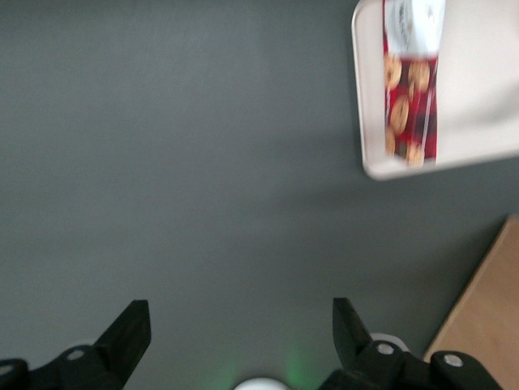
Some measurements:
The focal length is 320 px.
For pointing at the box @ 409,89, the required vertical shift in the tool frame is up.
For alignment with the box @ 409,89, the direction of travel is right.
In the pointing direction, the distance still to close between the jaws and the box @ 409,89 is 31 centimeters.
